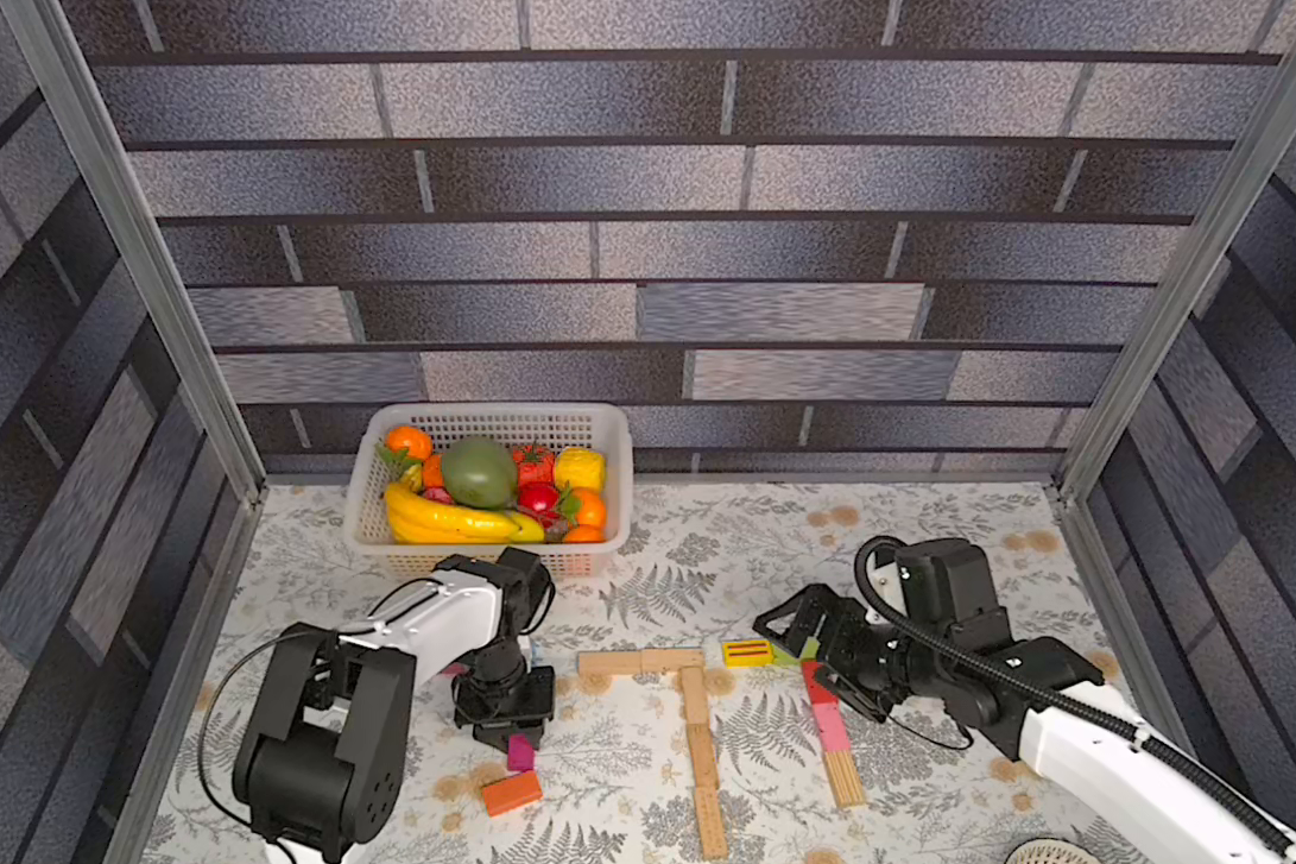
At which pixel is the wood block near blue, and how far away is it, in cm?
(694, 682), 101.7 cm
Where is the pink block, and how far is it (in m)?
(829, 719), 0.985 m
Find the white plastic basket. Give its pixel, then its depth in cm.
(606, 427), 117.1 cm
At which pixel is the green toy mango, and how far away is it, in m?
(480, 473), 1.103 m
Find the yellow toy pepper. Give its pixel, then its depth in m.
(585, 468), 1.160 m
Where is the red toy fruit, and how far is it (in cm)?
(539, 467), 116.8 cm
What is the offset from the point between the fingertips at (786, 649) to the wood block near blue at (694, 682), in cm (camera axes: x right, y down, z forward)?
-7.4, 5.9, 18.4
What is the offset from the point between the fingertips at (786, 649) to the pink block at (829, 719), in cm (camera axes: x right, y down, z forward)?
7.8, 9.6, 15.1
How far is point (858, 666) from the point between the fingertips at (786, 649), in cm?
11.1
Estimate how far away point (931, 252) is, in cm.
101.7
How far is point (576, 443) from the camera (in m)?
1.210
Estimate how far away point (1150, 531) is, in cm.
110.5
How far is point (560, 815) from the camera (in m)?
0.925
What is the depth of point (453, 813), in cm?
92.6
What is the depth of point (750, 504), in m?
1.212
